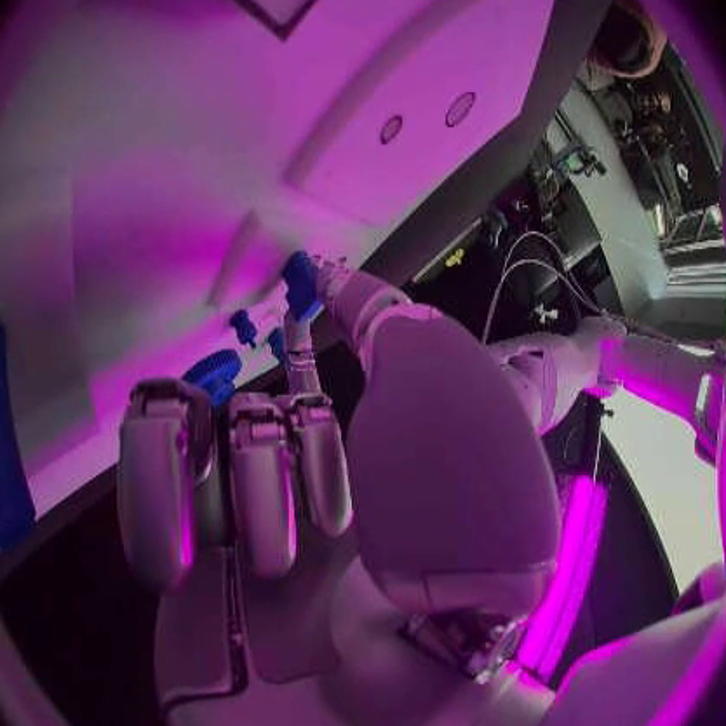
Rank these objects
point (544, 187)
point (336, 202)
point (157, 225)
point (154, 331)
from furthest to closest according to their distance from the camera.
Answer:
point (544, 187) > point (336, 202) > point (154, 331) > point (157, 225)

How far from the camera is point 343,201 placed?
4.45 inches

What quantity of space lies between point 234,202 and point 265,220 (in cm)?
2.0

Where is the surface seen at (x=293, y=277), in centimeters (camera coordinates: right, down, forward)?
(-3.7, -3.7, 12.1)

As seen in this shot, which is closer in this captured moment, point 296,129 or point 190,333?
point 296,129

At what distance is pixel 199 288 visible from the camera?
0.088 meters

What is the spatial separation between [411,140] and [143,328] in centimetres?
14.5

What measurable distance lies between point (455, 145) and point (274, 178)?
0.424 ft

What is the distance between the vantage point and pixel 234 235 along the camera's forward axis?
8.2cm

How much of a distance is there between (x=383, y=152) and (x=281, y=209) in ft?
0.178

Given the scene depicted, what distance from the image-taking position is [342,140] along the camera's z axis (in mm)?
75

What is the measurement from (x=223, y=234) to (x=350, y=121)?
2.33 inches

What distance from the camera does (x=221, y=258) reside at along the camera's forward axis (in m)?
0.086

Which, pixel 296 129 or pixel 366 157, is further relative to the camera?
pixel 366 157

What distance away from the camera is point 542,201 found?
1.267 ft

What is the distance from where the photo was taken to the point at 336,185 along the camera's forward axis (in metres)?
0.098

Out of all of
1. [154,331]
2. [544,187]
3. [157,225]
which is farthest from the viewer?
[544,187]

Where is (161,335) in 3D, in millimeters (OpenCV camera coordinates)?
(-95, -11, 85)

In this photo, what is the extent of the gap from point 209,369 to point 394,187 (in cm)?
16.1

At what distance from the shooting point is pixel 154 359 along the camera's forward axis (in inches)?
3.64

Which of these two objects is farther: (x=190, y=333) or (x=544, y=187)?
(x=544, y=187)

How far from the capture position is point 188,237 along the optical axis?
65 mm

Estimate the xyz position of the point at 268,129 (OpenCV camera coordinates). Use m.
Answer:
(-0.029, -0.059, 0.057)
